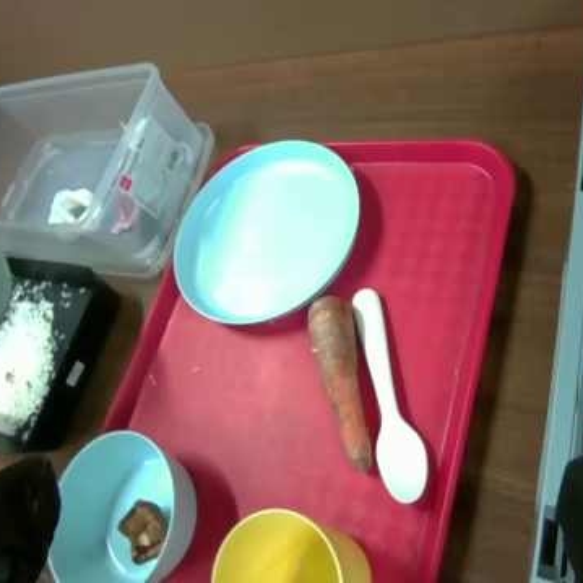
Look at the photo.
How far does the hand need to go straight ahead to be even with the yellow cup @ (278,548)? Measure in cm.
It's 14.8cm.
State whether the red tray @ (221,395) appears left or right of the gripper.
It's left for the red tray @ (221,395).
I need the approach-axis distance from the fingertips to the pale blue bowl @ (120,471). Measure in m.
Roughly 0.252m.
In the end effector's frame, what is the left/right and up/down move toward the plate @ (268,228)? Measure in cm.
It's 3.9cm left and 7.9cm down in the gripper's frame.
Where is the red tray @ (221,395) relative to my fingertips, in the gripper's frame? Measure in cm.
Move 7.3cm left, 18.9cm down and 28.8cm forward.
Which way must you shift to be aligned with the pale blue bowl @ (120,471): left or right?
Should be left.
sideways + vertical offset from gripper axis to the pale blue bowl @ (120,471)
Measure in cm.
The gripper should go 15.3cm left and 23.8cm down.
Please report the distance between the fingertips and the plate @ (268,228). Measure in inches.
Estimated at 15.9in.
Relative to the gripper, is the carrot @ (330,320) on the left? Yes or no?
No
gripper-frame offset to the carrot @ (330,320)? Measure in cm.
Go 1.5cm right, 10.9cm down and 26.9cm forward.
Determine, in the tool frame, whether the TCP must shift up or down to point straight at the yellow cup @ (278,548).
Move down.
